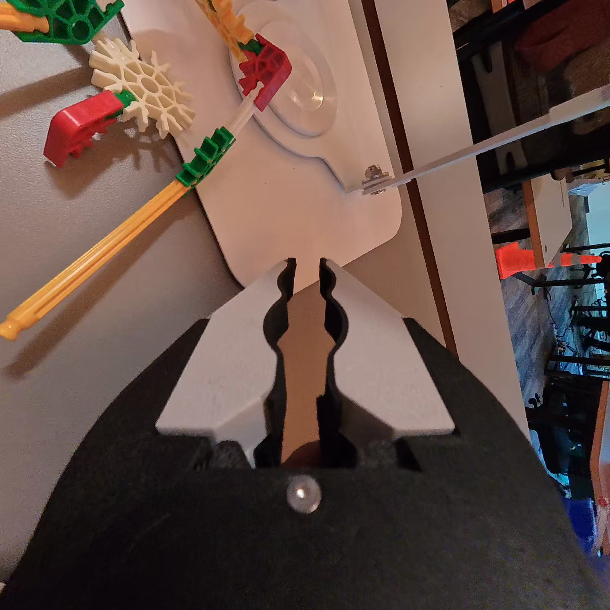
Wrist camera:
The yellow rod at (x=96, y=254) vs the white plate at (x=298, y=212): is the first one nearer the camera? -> Yes
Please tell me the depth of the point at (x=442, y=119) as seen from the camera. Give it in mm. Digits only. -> 303
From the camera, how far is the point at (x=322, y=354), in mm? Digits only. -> 191
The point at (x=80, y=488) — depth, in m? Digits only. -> 0.06
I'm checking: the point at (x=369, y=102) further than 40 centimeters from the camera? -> No
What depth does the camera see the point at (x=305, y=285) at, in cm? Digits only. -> 18
